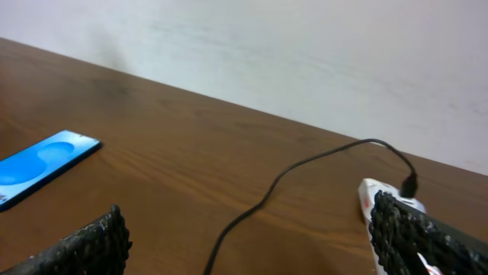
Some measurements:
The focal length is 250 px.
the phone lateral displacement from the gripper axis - 11.0 inches to the left.
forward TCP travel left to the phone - 8.0 inches.
